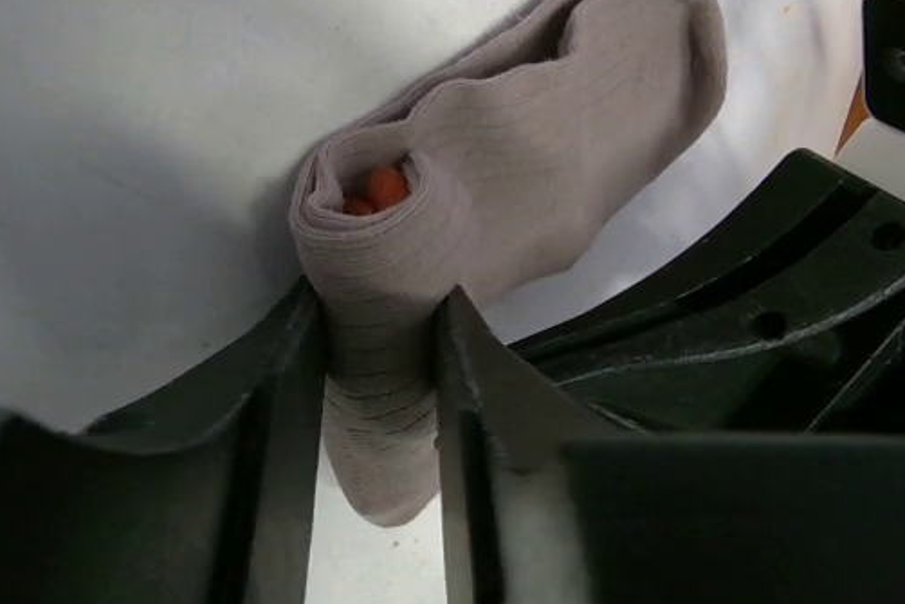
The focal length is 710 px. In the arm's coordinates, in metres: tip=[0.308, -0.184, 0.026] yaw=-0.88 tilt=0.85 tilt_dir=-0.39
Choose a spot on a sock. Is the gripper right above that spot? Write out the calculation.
Sock: at (532, 134)
Going straight down, the gripper lands at: (384, 293)
Offset right in the picture ~ 0.049 m
Offset up in the picture ~ 0.022 m
Picture right, in the arm's axes = (cos(yaw), sin(yaw)) = (cos(-0.88), sin(-0.88)) = (0.637, -0.771)
Picture up, in the arm's axes = (-sin(yaw), cos(yaw)) = (0.771, 0.637)
Move = offset right * picture right + offset up * picture up = 0.049 * (0.637, -0.771) + 0.022 * (0.771, 0.637) = (0.048, -0.024) m
Target = tip + move = (0.308, -0.184) + (0.048, -0.024) = (0.356, -0.208) m
Length of the move = sqrt(0.048**2 + (-0.024)**2) = 0.054 m
Lined up (within 0.02 m)? 0.054 >= 0.02, so no
